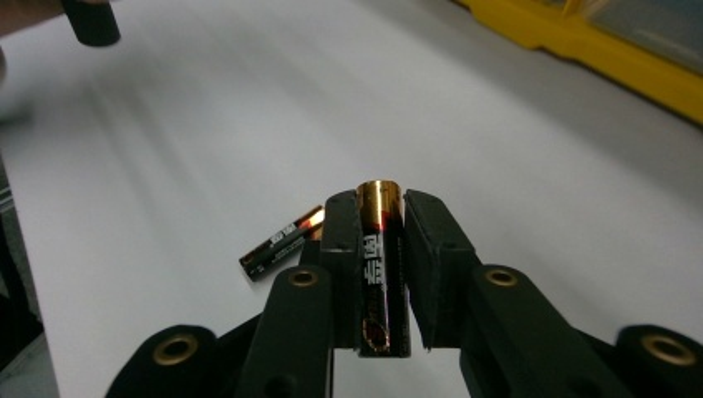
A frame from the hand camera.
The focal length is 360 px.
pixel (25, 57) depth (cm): 30.7
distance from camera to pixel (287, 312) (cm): 6.0
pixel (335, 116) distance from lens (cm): 23.3
